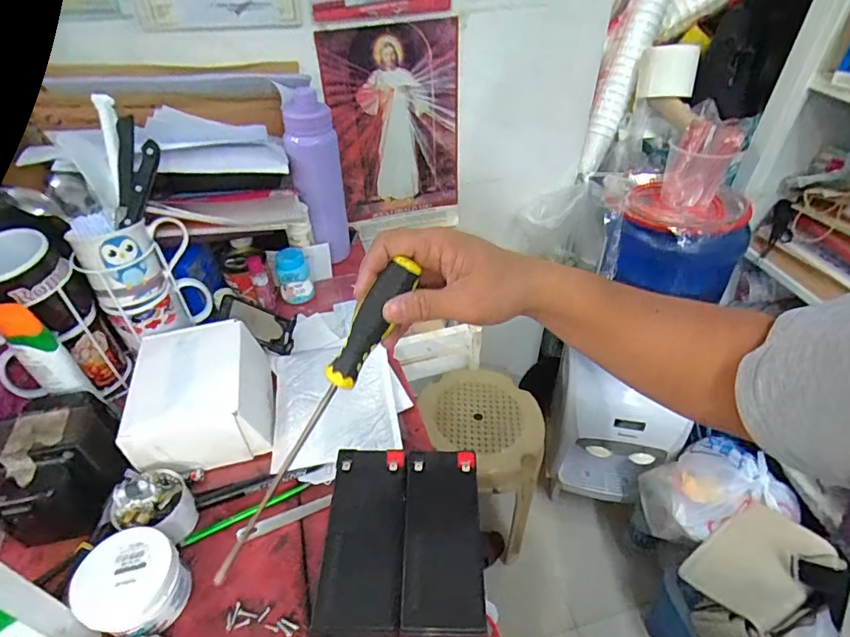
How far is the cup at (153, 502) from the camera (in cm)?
47.7
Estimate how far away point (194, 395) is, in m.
0.525
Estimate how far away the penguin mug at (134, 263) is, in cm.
57.8
